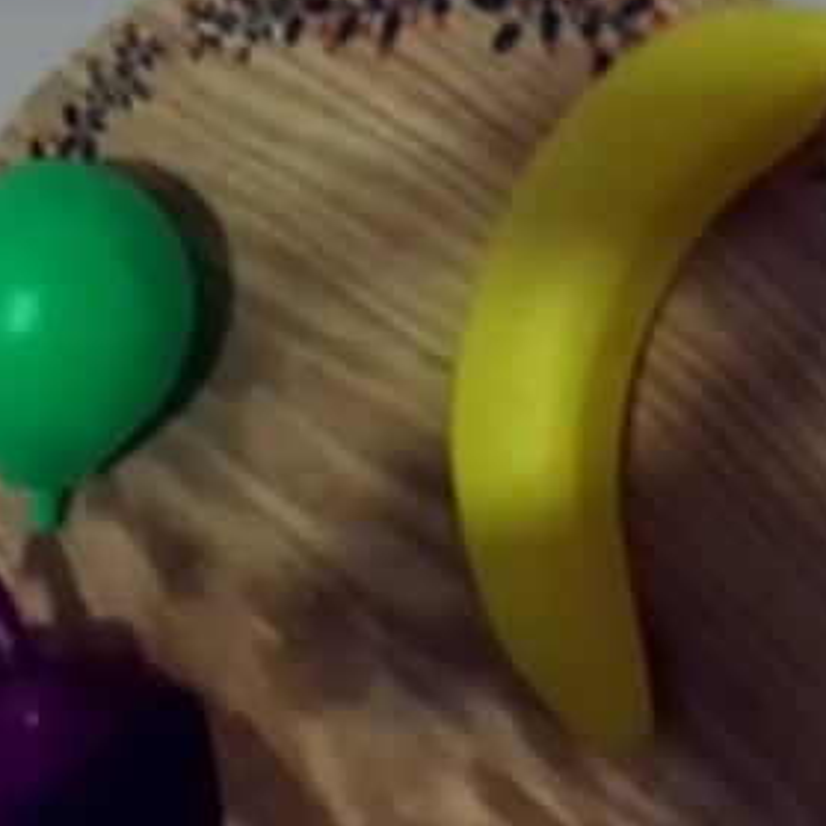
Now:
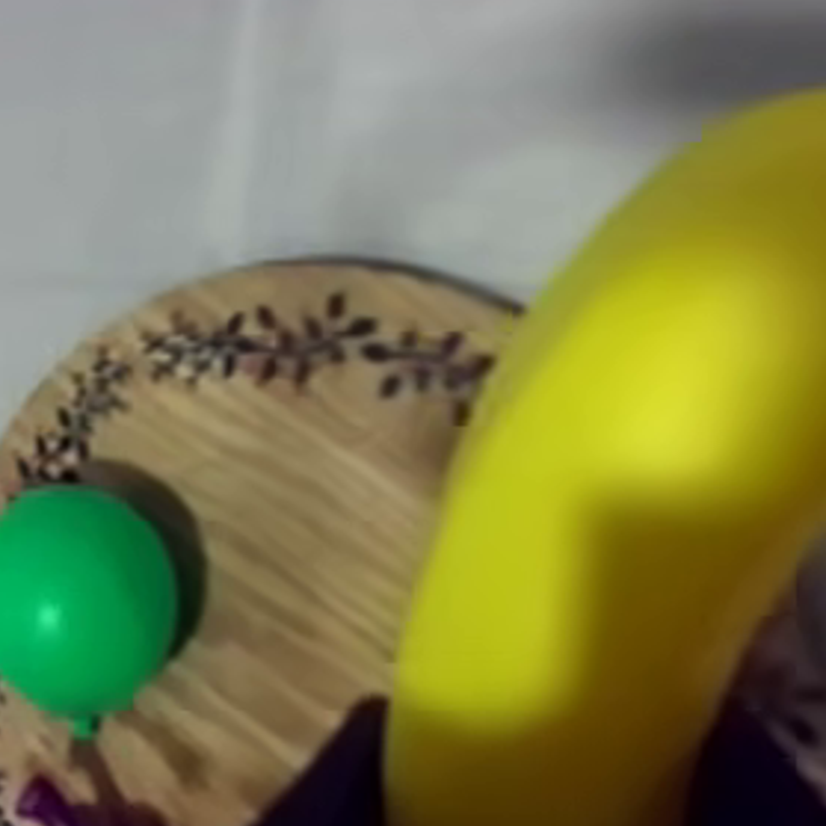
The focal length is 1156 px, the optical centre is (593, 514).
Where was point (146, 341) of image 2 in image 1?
[190, 13]
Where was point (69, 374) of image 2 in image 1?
[85, 62]
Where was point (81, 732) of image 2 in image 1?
[42, 523]
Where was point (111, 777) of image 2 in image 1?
[74, 585]
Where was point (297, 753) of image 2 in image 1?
[326, 532]
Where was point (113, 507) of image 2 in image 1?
[126, 186]
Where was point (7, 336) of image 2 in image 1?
[9, 47]
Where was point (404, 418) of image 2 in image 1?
[520, 76]
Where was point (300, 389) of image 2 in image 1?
[385, 51]
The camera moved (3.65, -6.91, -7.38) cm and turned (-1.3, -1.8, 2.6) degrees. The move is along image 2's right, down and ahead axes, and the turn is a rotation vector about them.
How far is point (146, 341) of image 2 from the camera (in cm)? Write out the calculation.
Match in image 1: (190, 13)
Lens distortion: too large to triangulate
Estimated depth ~ 31.3 cm
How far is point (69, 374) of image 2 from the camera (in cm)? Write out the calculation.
Match in image 1: (85, 62)
Lens distortion: too large to triangulate
Estimated depth ~ 32.3 cm
